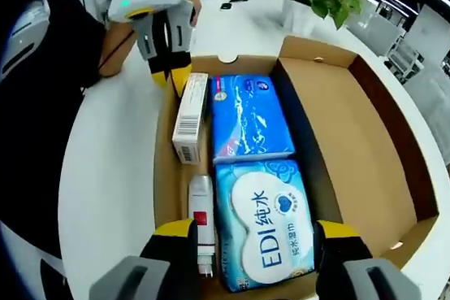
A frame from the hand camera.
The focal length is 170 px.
### How long would a straight line from the small white bottle near x=201, y=186 to the light blue wet-wipe pack near x=264, y=215 be in cm? No need to be exact. Don't use digits.
Eight centimetres.

### Let me check the distance from the blue package near x=249, y=125 to the barcode near x=188, y=122. (Unit: cm) No need to be exact. Don't use digits.
Seven centimetres.

### The blue package near x=249, y=125 — how wide is it in reality in cm? No need to be exact. Don't use digits.
Nine centimetres.

